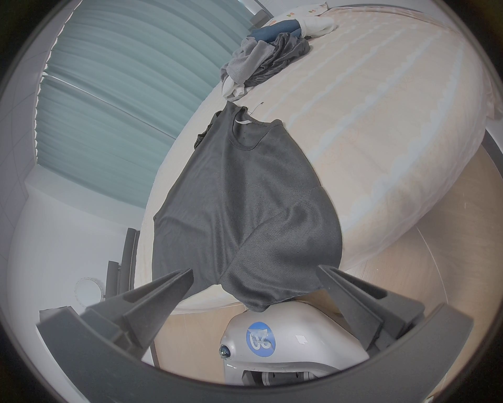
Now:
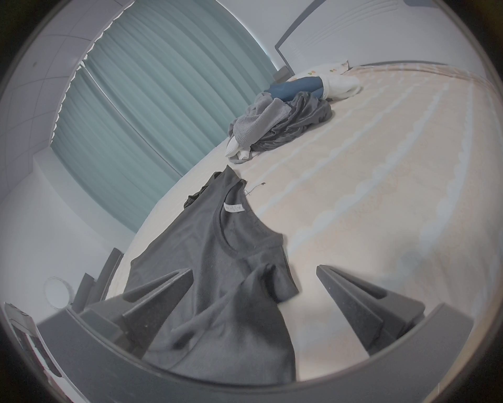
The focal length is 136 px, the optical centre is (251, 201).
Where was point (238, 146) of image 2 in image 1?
[234, 84]
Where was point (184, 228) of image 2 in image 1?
[201, 160]
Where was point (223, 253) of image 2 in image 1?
[243, 149]
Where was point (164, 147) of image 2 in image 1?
[152, 115]
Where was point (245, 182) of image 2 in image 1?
[246, 108]
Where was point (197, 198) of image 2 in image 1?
[205, 135]
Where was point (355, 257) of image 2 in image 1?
[327, 113]
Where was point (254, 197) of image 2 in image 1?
[257, 113]
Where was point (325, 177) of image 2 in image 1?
[305, 86]
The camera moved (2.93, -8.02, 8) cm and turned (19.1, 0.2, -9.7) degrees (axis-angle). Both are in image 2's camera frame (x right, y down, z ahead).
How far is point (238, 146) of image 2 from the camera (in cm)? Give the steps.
Match in image 1: (234, 84)
Lens distortion: too large to triangulate
Estimated depth ≈ 33.5 cm
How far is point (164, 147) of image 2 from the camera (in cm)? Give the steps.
Match in image 1: (152, 115)
Lens distortion: too large to triangulate
Estimated depth ≈ 139.9 cm
